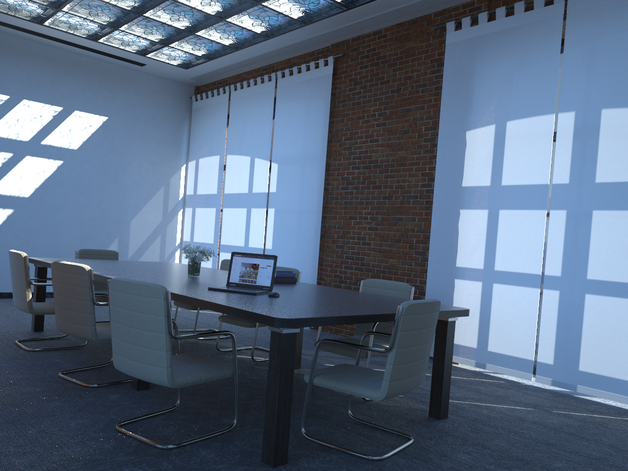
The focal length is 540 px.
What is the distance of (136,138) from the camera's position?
962cm

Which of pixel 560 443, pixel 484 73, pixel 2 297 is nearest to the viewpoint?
pixel 560 443

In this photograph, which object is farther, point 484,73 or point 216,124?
point 216,124

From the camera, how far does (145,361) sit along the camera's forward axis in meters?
3.02

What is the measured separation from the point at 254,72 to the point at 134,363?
22.8 feet

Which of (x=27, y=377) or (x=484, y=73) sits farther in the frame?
(x=484, y=73)

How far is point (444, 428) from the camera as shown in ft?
12.2

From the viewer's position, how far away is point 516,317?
5.39 m

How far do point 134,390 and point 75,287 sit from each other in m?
0.89

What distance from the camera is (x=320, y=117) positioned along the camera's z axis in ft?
24.9

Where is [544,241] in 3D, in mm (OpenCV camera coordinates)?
(2447, -162, 5774)

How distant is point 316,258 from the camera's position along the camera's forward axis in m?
7.54

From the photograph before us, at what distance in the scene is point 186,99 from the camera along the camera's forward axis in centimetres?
1022

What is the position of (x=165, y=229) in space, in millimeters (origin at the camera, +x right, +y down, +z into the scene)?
(-2760, -513, 10126)

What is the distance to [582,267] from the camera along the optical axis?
16.2 feet

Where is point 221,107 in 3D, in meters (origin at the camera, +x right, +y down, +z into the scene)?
(-1.61, -2.62, 9.47)

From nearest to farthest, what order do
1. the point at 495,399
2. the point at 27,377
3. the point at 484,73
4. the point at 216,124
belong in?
the point at 27,377, the point at 495,399, the point at 484,73, the point at 216,124

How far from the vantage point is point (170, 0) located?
6599 millimetres

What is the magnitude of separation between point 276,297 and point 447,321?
1.24m

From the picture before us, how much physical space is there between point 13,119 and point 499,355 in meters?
7.69

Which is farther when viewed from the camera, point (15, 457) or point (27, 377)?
point (27, 377)

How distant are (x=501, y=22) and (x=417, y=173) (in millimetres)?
1801

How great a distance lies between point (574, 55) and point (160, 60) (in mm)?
6424
